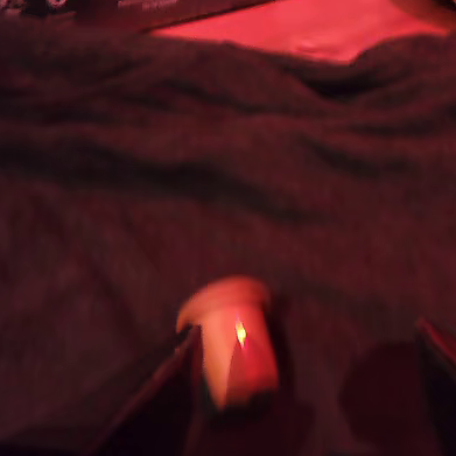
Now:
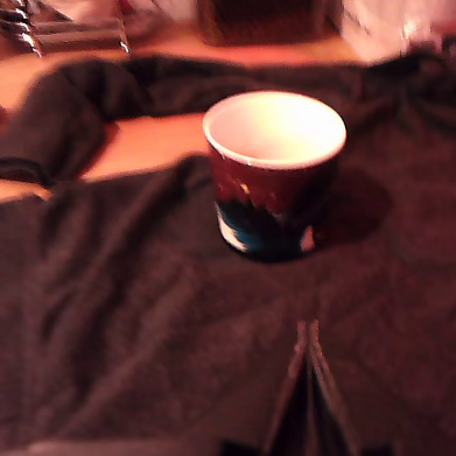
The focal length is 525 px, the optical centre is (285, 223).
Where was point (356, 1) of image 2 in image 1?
out of view
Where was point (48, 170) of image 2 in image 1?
out of view
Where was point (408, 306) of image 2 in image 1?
out of view
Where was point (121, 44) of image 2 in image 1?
out of view
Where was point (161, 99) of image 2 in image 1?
out of view
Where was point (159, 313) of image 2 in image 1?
out of view
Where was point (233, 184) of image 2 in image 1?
out of view
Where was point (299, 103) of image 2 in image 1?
out of view
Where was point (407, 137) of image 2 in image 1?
out of view
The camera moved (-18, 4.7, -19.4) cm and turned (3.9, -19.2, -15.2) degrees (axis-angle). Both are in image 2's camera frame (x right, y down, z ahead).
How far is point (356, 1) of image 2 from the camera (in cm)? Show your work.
Match in image 1: out of view, so can't triangulate
Depth by eye ≈ 58.3 cm
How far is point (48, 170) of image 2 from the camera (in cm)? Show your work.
Match in image 1: out of view, so can't triangulate
Depth by eye ≈ 36.9 cm
